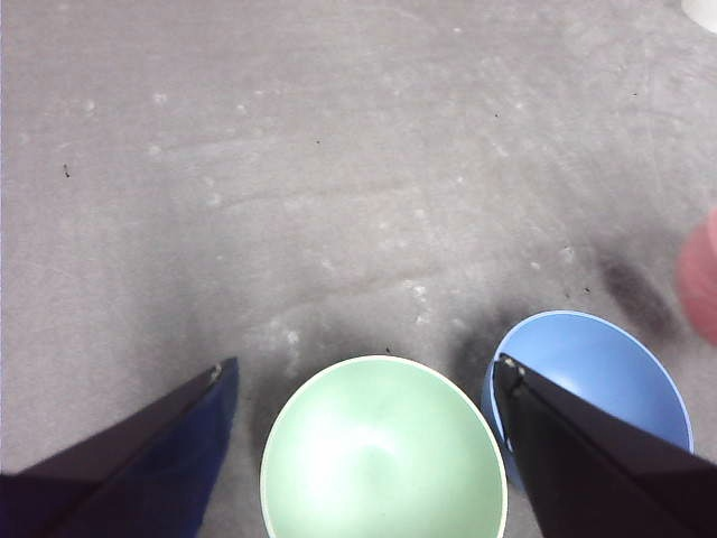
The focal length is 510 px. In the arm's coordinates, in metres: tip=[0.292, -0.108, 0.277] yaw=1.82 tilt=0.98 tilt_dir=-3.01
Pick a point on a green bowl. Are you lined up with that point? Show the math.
Green bowl: pixel (384, 453)
Going straight down, the gripper lands at: (304, 526)
Error right in the picture ≈ 0.058 m
Error up in the picture ≈ 0.055 m
Picture right, in the arm's axes = (cos(yaw), sin(yaw)) = (cos(1.82), sin(1.82)) = (-0.247, 0.969)
Picture up, in the arm's axes = (-sin(yaw), cos(yaw)) = (-0.969, -0.247)
Move = error right * picture right + error up * picture up = 0.058 * (-0.247, 0.969) + 0.055 * (-0.969, -0.247) = (-0.068, 0.043) m
New position = tip + move = (0.292, -0.108) + (-0.068, 0.043) = (0.224, -0.065) m
Length of the move = sqrt((-0.068)^2 + 0.043^2) = 0.080 m
Lined up (within 0.02 m)? 0.080 >= 0.02, so no
